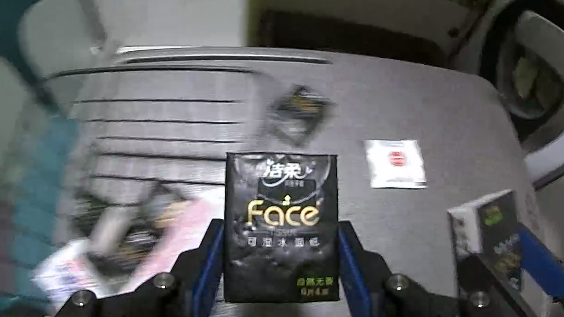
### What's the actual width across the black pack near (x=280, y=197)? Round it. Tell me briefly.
2 inches, roughly.

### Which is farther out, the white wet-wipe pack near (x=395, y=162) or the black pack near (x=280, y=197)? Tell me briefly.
Looks like the white wet-wipe pack.

